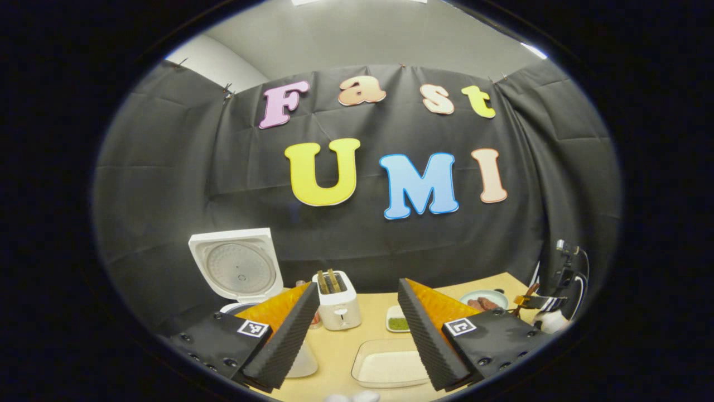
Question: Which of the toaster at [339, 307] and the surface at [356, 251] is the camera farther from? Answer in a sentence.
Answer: The more distant is the surface at [356, 251].

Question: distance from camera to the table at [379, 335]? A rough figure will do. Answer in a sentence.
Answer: It's roughly 43 centimetres from the lens.

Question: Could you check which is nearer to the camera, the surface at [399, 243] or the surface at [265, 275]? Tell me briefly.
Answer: Should be the surface at [265, 275].

